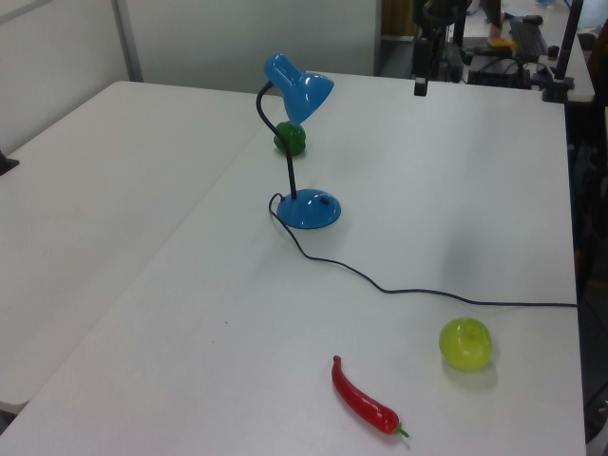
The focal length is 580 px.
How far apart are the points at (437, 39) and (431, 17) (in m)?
0.045
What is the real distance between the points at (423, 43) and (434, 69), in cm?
13.7
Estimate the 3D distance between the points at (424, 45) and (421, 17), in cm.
5.1
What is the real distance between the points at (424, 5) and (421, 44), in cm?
6.3
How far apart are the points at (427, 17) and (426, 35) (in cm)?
2.9
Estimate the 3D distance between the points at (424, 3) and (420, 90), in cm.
14.2
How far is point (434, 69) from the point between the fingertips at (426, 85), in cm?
4.6
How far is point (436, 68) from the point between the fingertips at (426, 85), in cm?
4.8
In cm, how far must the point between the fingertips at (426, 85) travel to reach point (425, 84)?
5.4
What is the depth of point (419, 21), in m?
0.966
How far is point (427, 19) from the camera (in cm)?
95.5
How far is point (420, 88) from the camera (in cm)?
100.6
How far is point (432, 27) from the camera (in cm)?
95.9
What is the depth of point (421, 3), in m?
0.950
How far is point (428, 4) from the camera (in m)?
0.944
